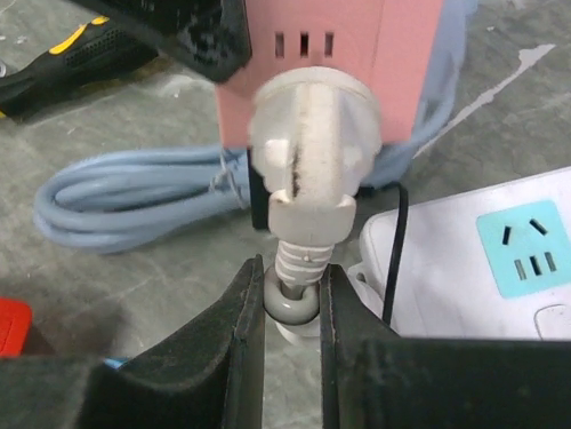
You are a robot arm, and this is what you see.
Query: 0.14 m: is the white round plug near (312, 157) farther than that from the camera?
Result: no
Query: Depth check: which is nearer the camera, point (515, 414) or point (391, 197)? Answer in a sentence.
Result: Point (515, 414) sits closer.
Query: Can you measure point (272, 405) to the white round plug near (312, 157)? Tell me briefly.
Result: Looks like 0.148 m.
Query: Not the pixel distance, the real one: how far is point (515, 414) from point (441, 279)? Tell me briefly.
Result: About 0.199 m apart.
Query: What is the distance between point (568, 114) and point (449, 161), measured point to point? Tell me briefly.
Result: About 0.066 m apart.
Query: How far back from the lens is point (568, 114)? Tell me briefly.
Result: 0.240 m.
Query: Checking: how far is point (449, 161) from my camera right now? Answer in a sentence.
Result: It's about 0.240 m away.
